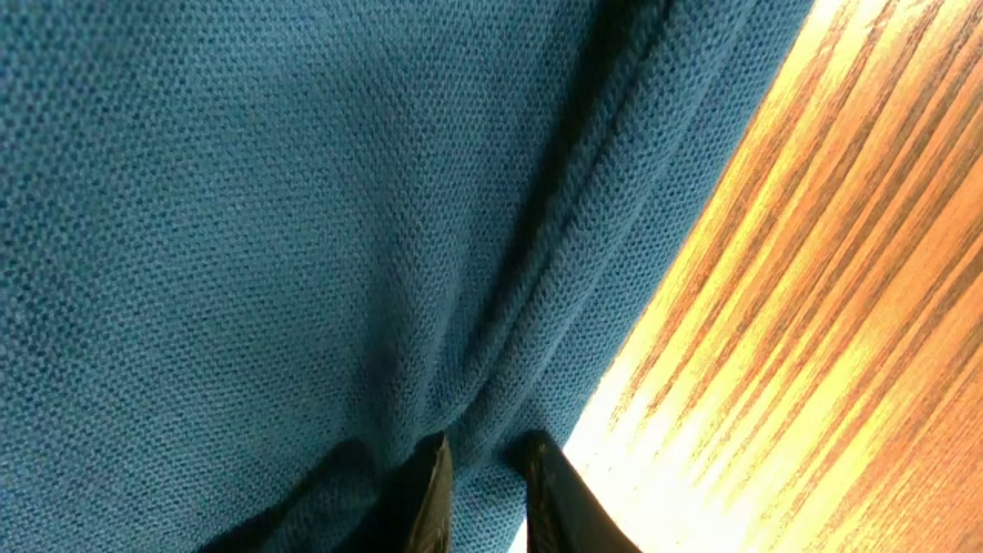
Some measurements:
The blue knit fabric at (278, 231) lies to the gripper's left.
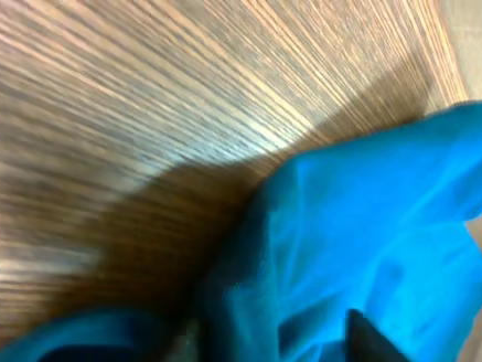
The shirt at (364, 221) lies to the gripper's right.
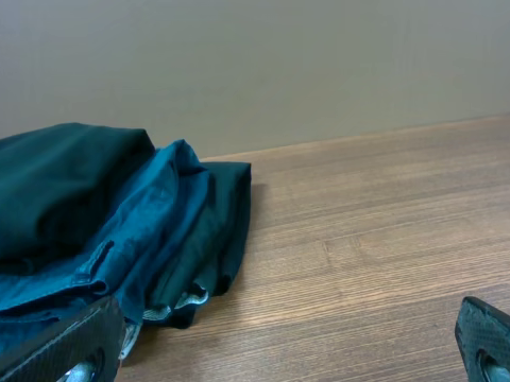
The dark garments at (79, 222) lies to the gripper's left.
